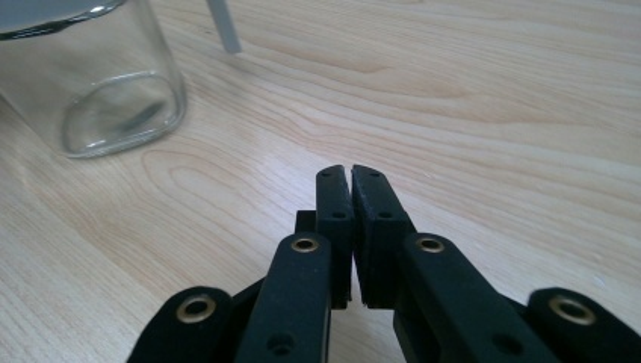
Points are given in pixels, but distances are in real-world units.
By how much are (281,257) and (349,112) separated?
13.4 cm

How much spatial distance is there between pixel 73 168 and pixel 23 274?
0.058 meters

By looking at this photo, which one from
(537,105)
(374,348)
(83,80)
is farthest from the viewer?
(83,80)

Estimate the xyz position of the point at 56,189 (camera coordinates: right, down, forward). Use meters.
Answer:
(-0.133, 0.004, 0.165)

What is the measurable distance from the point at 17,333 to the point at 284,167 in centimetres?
12.4

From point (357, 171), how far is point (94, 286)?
117 millimetres

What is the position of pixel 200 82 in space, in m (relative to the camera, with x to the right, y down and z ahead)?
(-0.078, -0.064, 0.213)

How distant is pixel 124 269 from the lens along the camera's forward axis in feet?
0.449

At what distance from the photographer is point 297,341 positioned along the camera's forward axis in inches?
1.87

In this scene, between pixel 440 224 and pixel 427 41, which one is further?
pixel 427 41

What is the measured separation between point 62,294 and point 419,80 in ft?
0.685

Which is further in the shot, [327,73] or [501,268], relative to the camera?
[327,73]

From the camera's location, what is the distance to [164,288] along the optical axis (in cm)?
13.1

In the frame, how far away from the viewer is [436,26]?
0.238 m

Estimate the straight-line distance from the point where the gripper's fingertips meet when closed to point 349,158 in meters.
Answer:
0.058

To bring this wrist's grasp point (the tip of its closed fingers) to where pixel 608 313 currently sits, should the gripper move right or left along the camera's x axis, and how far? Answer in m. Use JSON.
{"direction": "right", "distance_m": 0.039}

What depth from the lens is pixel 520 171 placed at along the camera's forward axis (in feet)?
0.514

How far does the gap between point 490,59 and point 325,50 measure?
0.108 m

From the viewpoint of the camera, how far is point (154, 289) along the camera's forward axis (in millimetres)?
131

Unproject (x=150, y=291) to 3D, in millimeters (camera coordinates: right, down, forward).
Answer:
(-68, 44, 131)

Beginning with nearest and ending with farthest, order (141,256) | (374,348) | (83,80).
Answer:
1. (374,348)
2. (141,256)
3. (83,80)

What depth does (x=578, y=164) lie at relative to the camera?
15.7 cm

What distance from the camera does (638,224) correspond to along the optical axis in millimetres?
137

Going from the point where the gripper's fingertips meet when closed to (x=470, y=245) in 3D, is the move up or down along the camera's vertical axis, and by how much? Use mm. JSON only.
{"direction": "down", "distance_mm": 20}

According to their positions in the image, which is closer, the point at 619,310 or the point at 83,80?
the point at 619,310

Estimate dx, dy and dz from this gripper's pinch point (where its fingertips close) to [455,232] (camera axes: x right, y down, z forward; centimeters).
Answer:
(4.9, 1.5, 2.7)

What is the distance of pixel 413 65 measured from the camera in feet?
0.691
